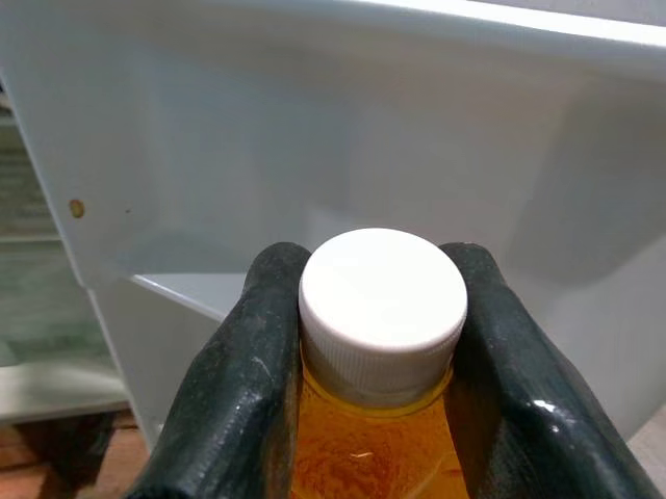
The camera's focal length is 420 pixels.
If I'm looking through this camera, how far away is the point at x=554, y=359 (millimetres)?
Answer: 61 mm.
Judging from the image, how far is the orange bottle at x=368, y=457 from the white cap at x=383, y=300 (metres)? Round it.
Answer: 0.04 m.
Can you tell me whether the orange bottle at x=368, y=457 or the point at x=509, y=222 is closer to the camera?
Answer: The orange bottle at x=368, y=457.
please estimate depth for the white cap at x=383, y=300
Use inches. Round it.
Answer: 3 in.
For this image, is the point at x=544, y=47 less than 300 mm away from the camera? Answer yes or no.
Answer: Yes.
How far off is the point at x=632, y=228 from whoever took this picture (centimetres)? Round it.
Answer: 19 cm.
